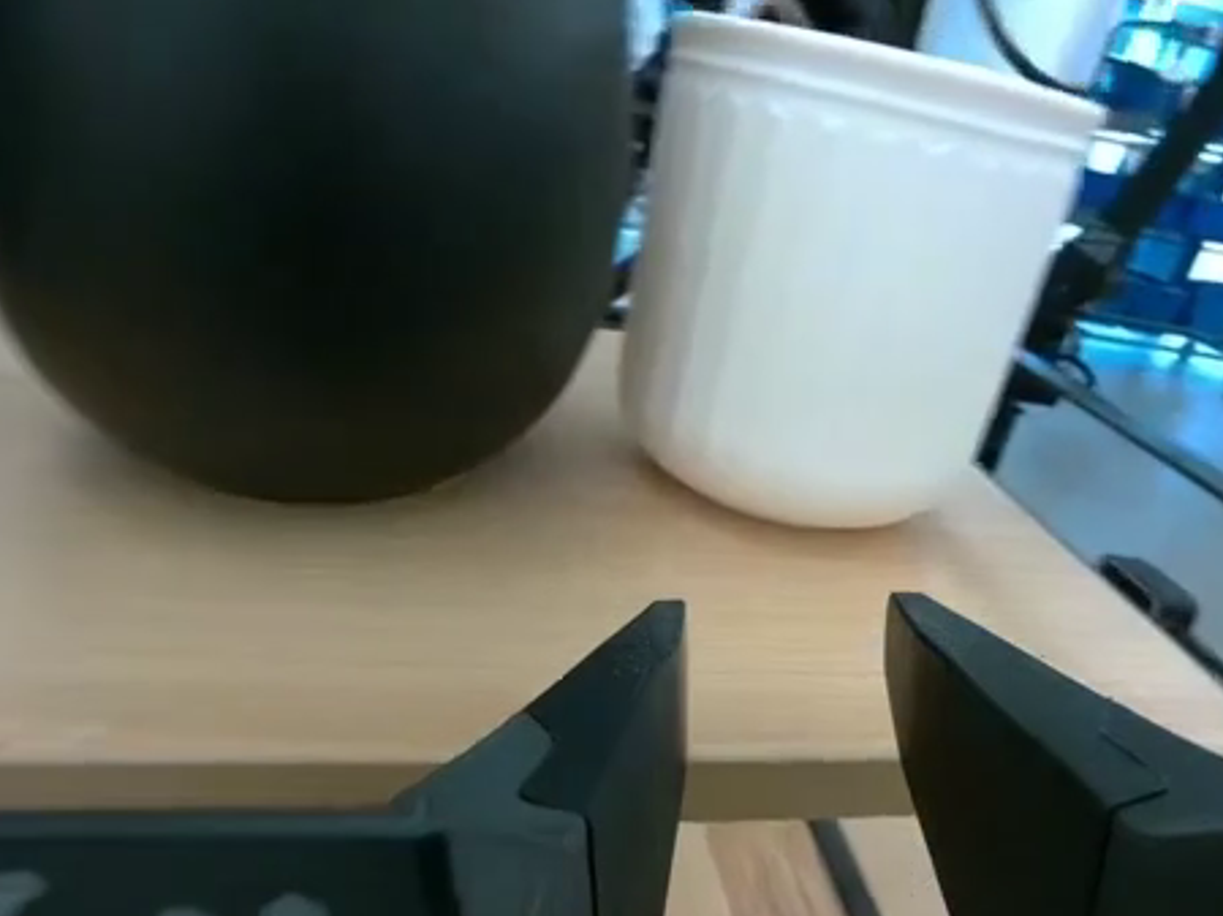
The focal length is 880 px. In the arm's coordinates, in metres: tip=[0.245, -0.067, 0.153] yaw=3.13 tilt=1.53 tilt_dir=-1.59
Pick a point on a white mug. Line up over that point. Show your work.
White mug: pixel (857, 286)
Where the gripper would land: (735, 794)
Error right in the picture ≈ 0.010 m
Error up in the picture ≈ 0.069 m
Picture right, in the arm's axes = (cos(yaw), sin(yaw)) = (cos(3.13), sin(3.13)) = (-1.000, 0.012)
Picture up, in the arm's axes = (-sin(yaw), cos(yaw)) = (-0.012, -1.000)
Move = error right × picture right + error up × picture up = 0.010 × (-1.000, 0.012) + 0.069 × (-0.012, -1.000) = (-0.011, -0.069) m
Goal = tip + move = (0.245, -0.067) + (-0.011, -0.069) = (0.234, -0.136) m
Length of the move = √((-0.011)² + (-0.069)²) = 0.070 m
Lined up to begin with (within 0.02 m)? 0.070 ≥ 0.02, so no
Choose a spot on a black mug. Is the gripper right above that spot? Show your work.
Black mug: pixel (289, 232)
Where the gripper would land: (735, 794)
Error right in the picture ≈ -0.076 m
Error up in the picture ≈ 0.030 m
Picture right, in the arm's axes = (cos(yaw), sin(yaw)) = (cos(3.13), sin(3.13)) = (-1.000, 0.012)
Picture up, in the arm's axes = (-sin(yaw), cos(yaw)) = (-0.012, -1.000)
Move = error right × picture right + error up × picture up = -0.076 × (-1.000, 0.012) + 0.030 × (-0.012, -1.000) = (0.076, -0.031) m
Goal = tip + move = (0.245, -0.067) + (0.076, -0.031) = (0.321, -0.098) m
Length of the move = √(0.076² + (-0.031)²) = 0.082 m
Lined up (within 0.02 m)? 0.082 ≥ 0.02, so no
